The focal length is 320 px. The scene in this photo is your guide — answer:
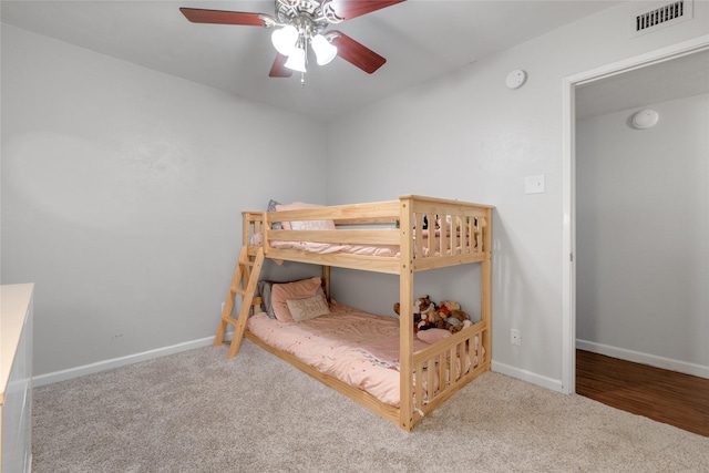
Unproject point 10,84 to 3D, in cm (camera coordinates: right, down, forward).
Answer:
(-215, -95, 202)

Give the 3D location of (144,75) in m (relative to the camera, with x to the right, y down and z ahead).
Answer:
(-1.62, -1.24, 2.50)

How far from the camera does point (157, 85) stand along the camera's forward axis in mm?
2559

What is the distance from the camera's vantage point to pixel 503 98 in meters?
2.30

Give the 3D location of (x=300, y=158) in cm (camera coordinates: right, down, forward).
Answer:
(-58, -84, 350)

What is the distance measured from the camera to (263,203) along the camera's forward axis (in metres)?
3.20

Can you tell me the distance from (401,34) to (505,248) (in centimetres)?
160

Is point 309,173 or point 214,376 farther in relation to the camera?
point 309,173

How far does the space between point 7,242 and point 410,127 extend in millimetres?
2967

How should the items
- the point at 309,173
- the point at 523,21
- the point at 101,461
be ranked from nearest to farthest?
the point at 101,461
the point at 523,21
the point at 309,173

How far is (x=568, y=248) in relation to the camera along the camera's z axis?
2008mm

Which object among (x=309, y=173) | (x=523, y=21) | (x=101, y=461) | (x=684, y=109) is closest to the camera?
(x=101, y=461)

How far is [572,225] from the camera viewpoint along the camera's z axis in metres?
2.02

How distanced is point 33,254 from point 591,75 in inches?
144

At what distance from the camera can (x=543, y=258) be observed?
2.12m

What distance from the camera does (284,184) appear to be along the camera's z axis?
3.35 meters

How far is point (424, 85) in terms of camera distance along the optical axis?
2.76m

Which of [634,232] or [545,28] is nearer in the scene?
[545,28]

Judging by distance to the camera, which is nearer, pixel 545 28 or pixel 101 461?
pixel 101 461

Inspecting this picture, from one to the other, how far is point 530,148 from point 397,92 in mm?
1321

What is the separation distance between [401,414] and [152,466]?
1156mm

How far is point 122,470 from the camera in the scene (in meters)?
1.39

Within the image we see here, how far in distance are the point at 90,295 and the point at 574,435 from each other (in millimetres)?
3091
